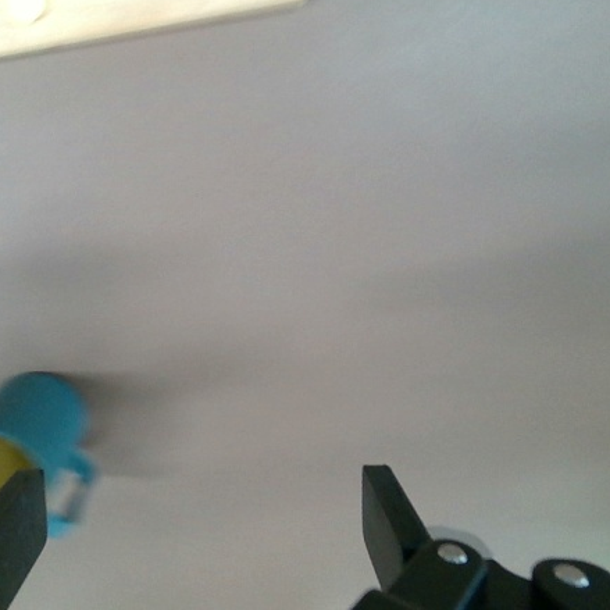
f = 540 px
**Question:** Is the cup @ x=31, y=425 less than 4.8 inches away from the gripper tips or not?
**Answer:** no

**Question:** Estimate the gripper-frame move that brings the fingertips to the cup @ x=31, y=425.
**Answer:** left: 5.1 inches, down: 2.5 inches, forward: 7.7 inches

